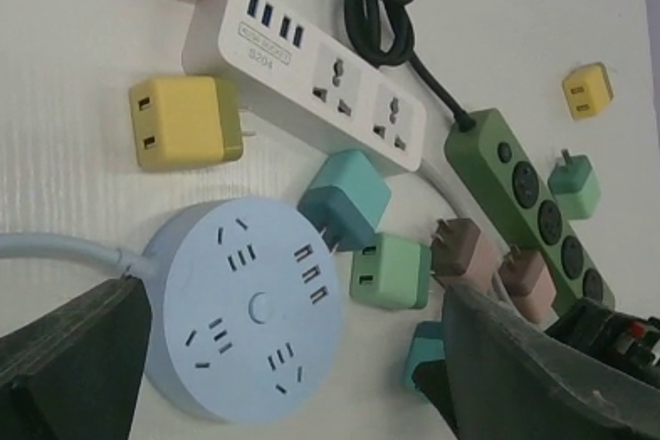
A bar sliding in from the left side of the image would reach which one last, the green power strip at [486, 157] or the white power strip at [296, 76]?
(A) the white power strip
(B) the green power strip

(B) the green power strip

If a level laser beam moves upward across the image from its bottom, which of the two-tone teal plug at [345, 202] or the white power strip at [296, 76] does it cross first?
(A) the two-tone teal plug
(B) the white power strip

(A) the two-tone teal plug

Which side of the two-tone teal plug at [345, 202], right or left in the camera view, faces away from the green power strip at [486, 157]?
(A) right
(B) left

(B) left

